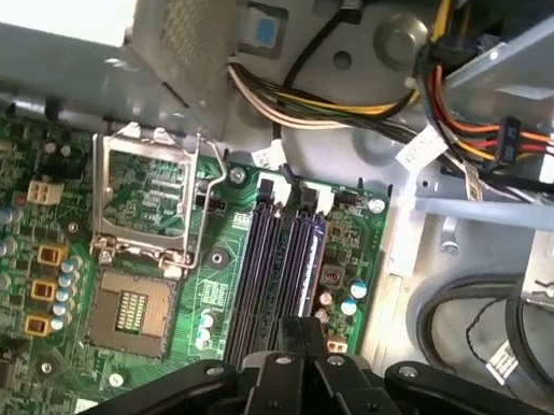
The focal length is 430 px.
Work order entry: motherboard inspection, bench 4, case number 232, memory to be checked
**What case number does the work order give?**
232

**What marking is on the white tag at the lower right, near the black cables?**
A barcode

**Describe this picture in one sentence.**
A black gripper reaches in from the bottom edge over the inside of an open computer case, with a green motherboard on the left and bundles of cables on the right.

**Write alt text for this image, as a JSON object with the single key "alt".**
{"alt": "Inside of an open computer case with a green motherboard, an open metal socket bracket, memory slots and loose cables, with a black gripper at the bottom"}

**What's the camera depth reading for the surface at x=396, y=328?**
~23.5 centimetres.

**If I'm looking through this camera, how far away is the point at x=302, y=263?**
~21.2 centimetres.

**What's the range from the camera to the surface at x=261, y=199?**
~20.1 centimetres.

